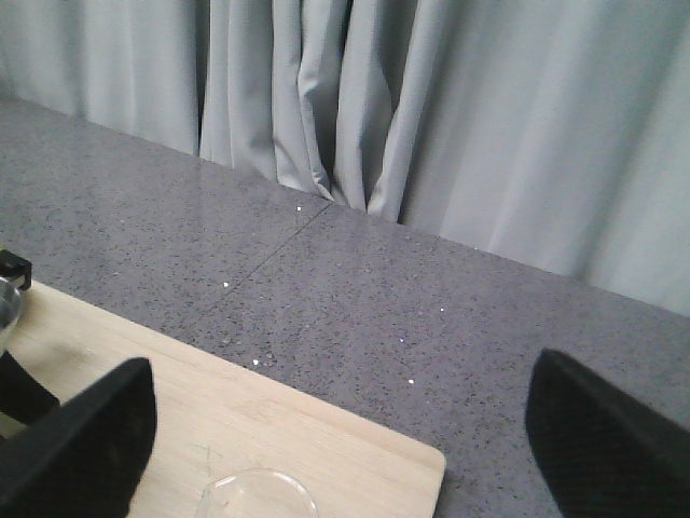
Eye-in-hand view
- Point (453, 217) — depth, in cm? Number only.
= 65.0
- Estimate the distance from the camera to point (280, 339). In cm, please. Number only.
= 42.5
- Estimate the distance from the camera to point (16, 56). In cm, please. Number only.
= 75.2
- depth of point (193, 206)
In cm, please. Number only.
= 59.4
- How far off is point (7, 323) from point (453, 217), in cm? Number only.
= 51.1
- Not the pixel distance, the real one: how far is point (193, 206) from point (580, 430), in cm? Number only.
= 55.6
- Along the viewing direction, how far away is point (7, 323), in cm? Number only.
= 22.2
- Looking at this photo, is point (51, 270) or point (580, 430) farther from where the picture was taken?
= point (51, 270)
